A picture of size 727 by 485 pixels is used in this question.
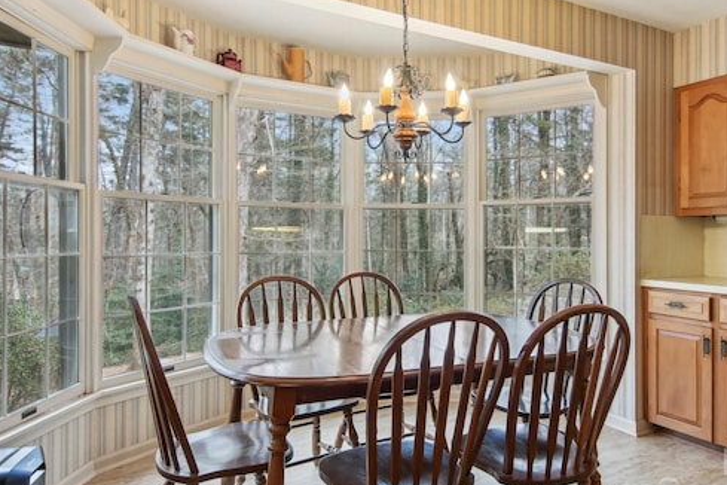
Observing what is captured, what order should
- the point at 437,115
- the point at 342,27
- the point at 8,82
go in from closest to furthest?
1. the point at 8,82
2. the point at 342,27
3. the point at 437,115

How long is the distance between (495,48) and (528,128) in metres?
0.99

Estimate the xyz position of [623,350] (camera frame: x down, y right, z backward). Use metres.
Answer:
(0.36, 0.87, -1.84)

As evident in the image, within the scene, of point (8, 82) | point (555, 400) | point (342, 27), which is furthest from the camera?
point (342, 27)

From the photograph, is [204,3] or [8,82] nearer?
[8,82]

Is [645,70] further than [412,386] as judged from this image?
Yes

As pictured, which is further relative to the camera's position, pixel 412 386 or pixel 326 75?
pixel 326 75

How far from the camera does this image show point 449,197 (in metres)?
4.06

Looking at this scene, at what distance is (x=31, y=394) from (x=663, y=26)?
3.92m

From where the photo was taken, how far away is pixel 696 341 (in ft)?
9.95

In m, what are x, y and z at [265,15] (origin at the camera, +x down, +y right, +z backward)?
(-1.32, -0.57, -3.26)

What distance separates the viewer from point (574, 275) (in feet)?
11.9

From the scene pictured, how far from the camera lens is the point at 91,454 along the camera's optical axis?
2917 millimetres

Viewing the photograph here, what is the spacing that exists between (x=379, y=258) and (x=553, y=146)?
4.69ft

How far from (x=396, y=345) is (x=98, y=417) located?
2.07 m

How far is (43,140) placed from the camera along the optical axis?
2.62 m

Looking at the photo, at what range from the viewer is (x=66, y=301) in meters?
2.81

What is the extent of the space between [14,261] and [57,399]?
2.22 ft

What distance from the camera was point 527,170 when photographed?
3796 mm

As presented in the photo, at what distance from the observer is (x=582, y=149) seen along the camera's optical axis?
3.57 m

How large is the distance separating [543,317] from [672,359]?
950mm

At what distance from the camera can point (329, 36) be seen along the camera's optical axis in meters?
3.60

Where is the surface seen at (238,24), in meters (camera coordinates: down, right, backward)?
(-1.32, -0.75, -3.42)
